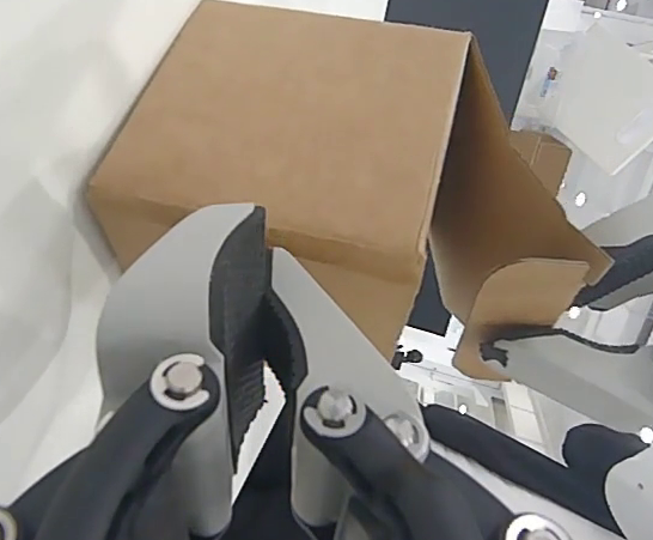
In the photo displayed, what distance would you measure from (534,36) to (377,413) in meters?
1.140

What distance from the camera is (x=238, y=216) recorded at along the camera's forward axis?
0.370 feet

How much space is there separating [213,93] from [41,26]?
2.09 inches

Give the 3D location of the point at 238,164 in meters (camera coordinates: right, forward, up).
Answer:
(-0.022, 0.139, 0.026)

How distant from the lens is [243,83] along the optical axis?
6.09 inches

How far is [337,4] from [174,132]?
0.265m

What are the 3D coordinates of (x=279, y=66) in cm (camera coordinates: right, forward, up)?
(-1.3, 15.9, 5.7)

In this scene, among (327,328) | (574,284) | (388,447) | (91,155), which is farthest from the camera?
(574,284)

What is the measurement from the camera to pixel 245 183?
13.6 centimetres

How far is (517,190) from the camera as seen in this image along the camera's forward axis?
0.161 m

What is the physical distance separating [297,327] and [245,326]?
0.011m

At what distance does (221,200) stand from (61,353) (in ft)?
0.199

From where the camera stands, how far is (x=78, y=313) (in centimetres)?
14.8

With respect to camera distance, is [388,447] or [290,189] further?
[290,189]

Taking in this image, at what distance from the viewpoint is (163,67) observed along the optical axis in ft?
0.511

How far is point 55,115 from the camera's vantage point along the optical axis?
11.7 centimetres

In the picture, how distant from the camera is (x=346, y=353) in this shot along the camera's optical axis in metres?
0.103

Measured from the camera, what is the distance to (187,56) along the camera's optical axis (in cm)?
15.9

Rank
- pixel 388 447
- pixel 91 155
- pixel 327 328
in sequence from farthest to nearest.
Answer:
1. pixel 91 155
2. pixel 327 328
3. pixel 388 447

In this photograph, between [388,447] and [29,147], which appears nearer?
[388,447]

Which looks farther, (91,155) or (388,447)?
(91,155)

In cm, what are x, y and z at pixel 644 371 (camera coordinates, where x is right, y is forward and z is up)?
(8.1, 15.3, -2.6)

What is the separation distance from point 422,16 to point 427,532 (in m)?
1.156
